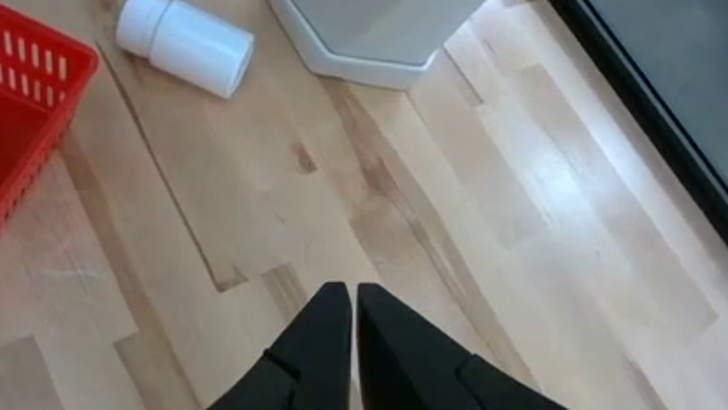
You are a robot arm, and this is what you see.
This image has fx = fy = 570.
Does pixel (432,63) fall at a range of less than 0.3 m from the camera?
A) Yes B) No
B
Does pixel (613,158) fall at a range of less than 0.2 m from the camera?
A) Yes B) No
B
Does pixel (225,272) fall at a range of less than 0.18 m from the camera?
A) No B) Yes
A
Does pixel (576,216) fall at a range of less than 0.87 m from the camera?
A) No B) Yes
B
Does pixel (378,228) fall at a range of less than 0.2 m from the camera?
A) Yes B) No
B
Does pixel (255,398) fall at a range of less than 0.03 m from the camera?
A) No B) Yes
A
